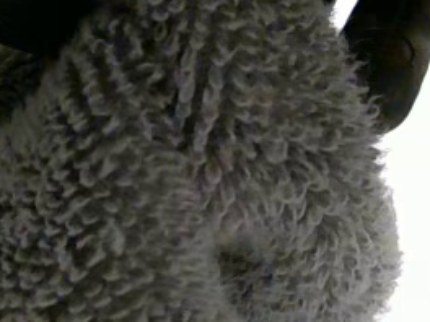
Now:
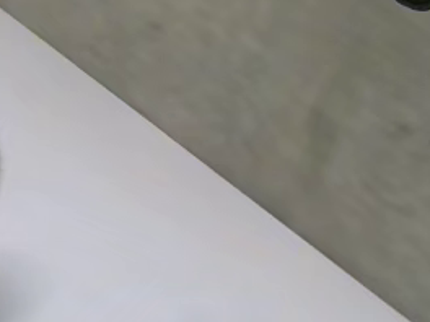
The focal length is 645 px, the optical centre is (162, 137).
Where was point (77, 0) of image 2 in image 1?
out of view
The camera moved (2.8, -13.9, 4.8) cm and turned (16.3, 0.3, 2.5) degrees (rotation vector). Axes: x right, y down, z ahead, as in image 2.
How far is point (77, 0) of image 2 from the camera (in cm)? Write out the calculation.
In image 1: out of view, so can't triangulate
Estimated depth ≈ 83.2 cm
